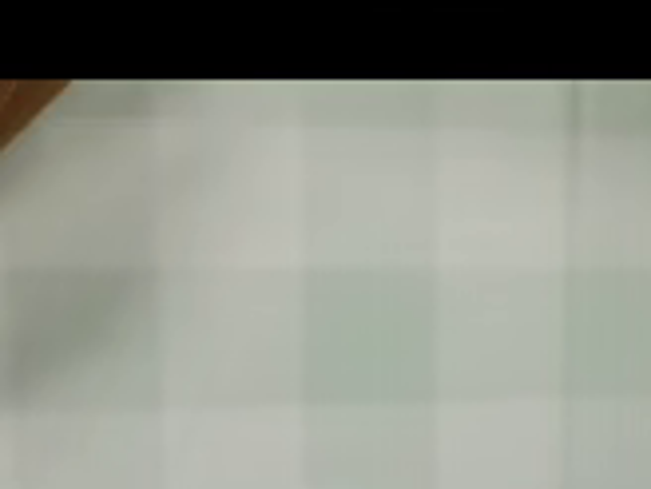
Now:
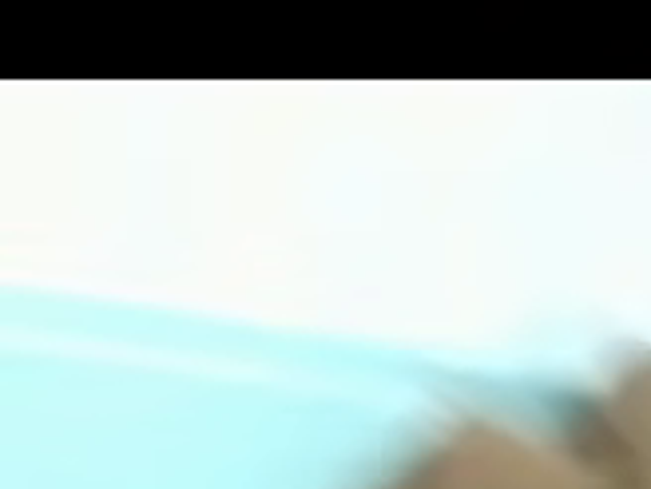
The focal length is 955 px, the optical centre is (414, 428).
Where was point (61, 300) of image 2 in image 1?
out of view
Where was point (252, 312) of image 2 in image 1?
out of view
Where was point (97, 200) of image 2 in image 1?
out of view
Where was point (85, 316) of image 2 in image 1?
out of view
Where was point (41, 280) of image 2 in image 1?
out of view
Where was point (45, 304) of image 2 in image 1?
out of view
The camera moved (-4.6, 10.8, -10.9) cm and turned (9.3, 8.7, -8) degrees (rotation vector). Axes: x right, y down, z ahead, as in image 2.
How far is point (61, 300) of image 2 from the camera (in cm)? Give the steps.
In image 1: out of view, so can't triangulate
Estimated depth ≈ 34.0 cm
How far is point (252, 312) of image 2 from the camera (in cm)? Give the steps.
In image 1: out of view, so can't triangulate
Estimated depth ≈ 36.4 cm
